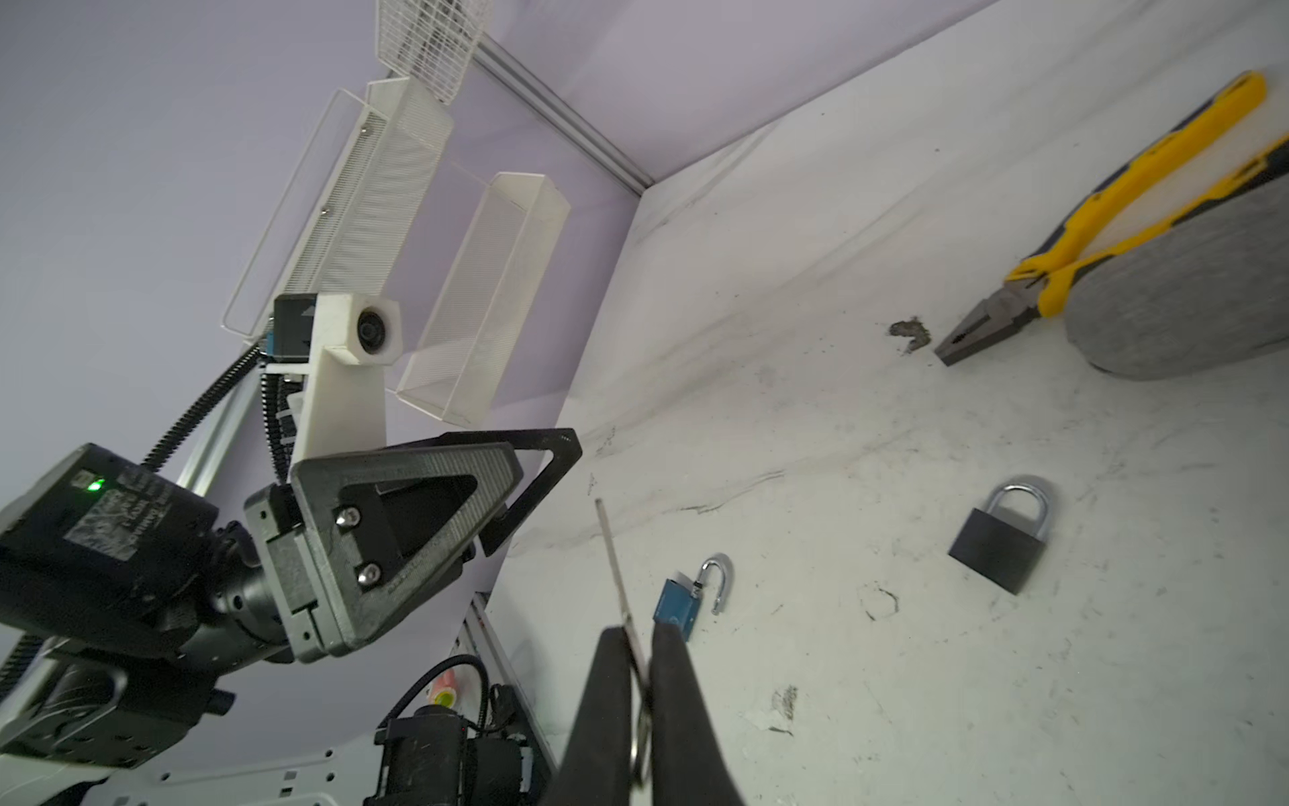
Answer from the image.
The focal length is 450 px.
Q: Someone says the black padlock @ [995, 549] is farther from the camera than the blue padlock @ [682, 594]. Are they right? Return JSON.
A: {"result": "no"}
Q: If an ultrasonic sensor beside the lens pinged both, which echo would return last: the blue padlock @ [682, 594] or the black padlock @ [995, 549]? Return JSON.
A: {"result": "the blue padlock"}
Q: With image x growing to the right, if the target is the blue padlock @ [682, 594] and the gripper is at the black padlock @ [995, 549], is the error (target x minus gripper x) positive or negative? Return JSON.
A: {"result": "negative"}
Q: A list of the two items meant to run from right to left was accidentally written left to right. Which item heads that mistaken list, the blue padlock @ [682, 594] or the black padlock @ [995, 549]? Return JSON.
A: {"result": "the blue padlock"}
